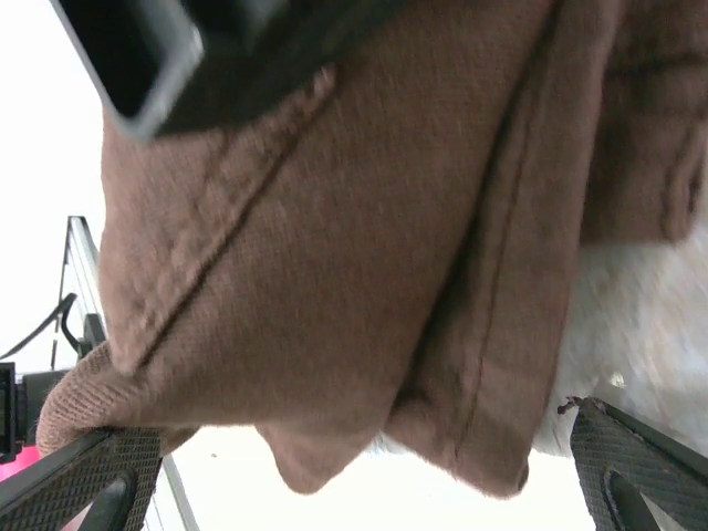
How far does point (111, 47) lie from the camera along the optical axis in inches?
1.90

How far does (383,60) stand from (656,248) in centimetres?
6.6

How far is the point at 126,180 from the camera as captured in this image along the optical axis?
0.074 metres

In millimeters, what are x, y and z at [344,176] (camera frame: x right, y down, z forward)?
(-2, -15, 71)

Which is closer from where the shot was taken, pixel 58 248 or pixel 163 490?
pixel 163 490

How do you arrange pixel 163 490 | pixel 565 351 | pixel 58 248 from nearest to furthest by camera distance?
1. pixel 565 351
2. pixel 163 490
3. pixel 58 248

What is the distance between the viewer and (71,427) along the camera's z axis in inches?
3.10

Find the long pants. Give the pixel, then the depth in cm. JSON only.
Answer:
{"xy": [365, 254], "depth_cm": 7.8}

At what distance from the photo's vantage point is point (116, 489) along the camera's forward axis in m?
0.082

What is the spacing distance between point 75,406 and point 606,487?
0.330 feet

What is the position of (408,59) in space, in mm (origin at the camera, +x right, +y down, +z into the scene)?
(8, -33, 68)

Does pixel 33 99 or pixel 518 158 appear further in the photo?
pixel 33 99

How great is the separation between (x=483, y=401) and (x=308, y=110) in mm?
69

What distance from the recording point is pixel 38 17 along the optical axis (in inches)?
19.13

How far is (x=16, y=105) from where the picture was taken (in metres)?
0.515

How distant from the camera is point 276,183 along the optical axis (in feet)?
0.226

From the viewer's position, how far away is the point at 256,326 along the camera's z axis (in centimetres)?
7.5
